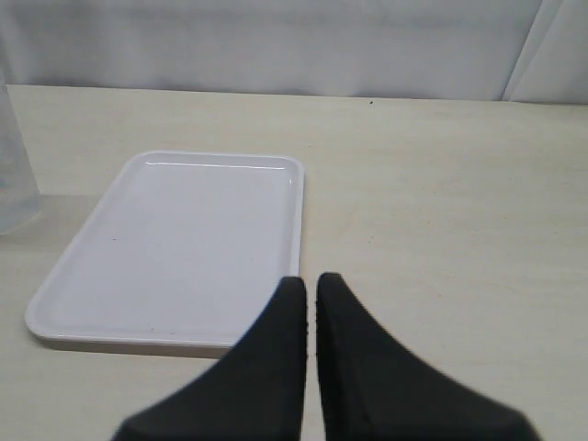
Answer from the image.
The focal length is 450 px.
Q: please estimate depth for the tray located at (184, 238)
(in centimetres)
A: Roughly 42.6 cm.
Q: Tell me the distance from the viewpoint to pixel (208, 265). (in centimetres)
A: Close to 39.7 cm.
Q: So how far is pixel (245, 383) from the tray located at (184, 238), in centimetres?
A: 37.3 cm
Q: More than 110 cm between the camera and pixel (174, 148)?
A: no
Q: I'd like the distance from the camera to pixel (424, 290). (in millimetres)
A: It's 385 mm away.
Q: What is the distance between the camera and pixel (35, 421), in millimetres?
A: Depth: 283 mm.
